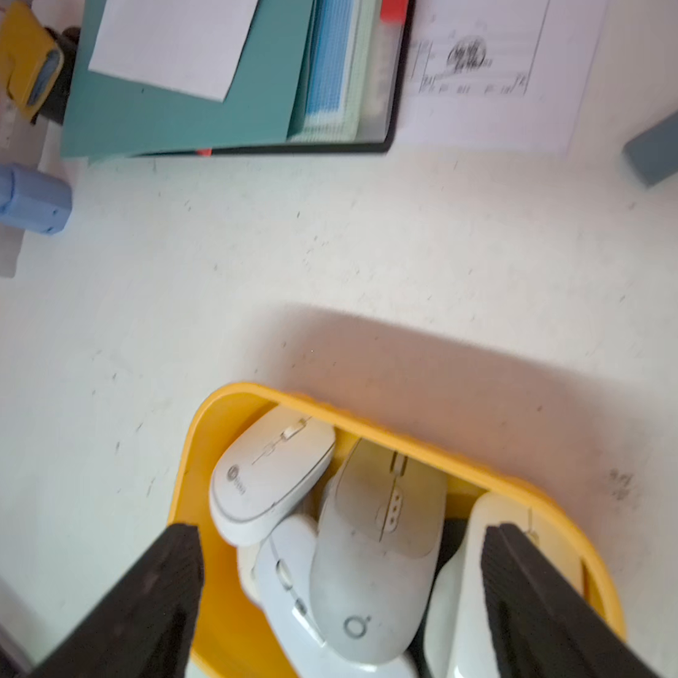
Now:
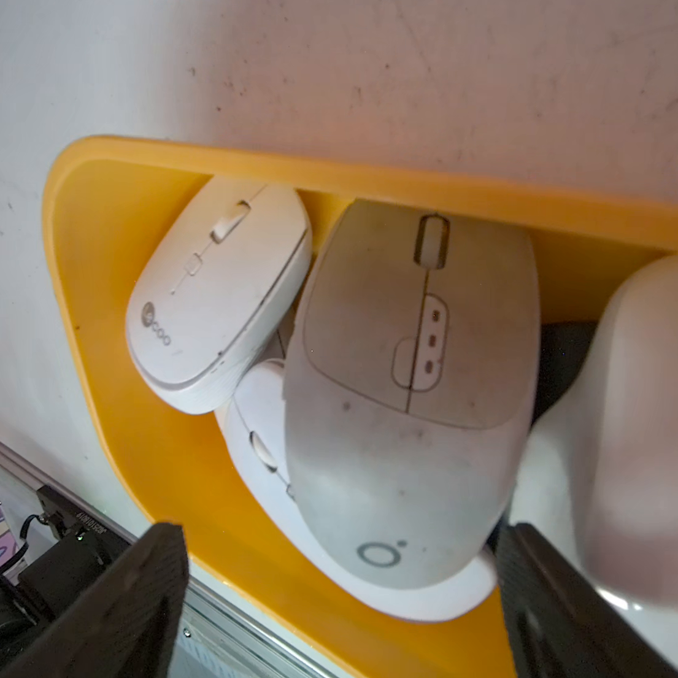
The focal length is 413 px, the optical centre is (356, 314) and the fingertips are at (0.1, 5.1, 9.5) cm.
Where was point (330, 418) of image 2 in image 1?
[344, 538]
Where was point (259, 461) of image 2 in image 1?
[280, 582]
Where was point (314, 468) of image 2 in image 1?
[330, 565]
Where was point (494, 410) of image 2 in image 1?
[420, 548]
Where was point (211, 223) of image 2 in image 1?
[282, 428]
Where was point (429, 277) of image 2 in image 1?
[396, 479]
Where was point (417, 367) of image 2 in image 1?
[387, 519]
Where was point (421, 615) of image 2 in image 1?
out of view
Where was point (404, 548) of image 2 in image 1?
[369, 622]
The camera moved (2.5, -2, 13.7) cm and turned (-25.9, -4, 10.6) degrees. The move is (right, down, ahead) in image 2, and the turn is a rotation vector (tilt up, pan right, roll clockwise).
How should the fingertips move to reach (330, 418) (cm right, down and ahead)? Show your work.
Match in image 1: (344, 538)
Lens distortion: small, but non-square pixels can throw off triangulation
Depth by eye ~ 9.9 cm
Right of the camera ~ -0.6 cm
Down from the camera ~ 2.3 cm
Offset = (right, down, depth) - fingertips = (-0.6, 2.3, 9.9) - (0.1, 5.1, 9.5) = (-0.7, -2.8, 0.4) cm
Would closing now pinch that exact spot? no
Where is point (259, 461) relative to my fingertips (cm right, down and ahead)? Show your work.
Match in image 1: (280, 582)
Lens distortion: small, but non-square pixels can throw off triangulation
Depth by eye ~ 15.0 cm
Right of the camera ~ -3.5 cm
Down from the camera ~ 5.0 cm
Offset = (right, down, depth) - fingertips = (-3.5, 5.0, 15.0) - (0.1, 5.1, 9.5) = (-3.6, -0.1, 5.5) cm
Would closing now pinch that exact spot? no
